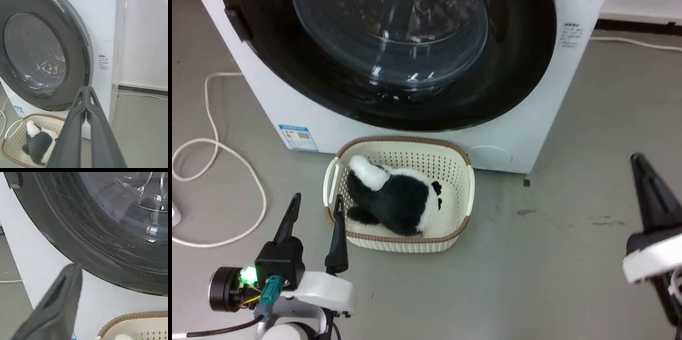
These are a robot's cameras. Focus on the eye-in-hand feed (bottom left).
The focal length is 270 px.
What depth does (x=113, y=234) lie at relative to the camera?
0.458m

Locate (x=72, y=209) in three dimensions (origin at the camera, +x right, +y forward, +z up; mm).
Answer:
(-17, 442, 72)

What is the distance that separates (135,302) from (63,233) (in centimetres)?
21.3

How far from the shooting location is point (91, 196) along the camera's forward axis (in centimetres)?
45.5

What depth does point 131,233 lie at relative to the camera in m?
0.467

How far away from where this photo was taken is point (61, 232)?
0.452 m

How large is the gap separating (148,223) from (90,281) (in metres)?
0.166

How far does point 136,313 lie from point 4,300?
49.0cm

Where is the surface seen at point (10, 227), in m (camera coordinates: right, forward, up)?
(-0.126, 0.522, 0.050)

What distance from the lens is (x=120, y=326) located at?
0.547 m

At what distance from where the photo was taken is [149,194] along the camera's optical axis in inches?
18.09

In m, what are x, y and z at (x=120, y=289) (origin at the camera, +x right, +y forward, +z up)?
(0.072, 0.543, -0.069)

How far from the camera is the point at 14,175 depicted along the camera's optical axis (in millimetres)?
403

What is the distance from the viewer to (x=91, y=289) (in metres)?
0.561

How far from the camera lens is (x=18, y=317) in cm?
83.2
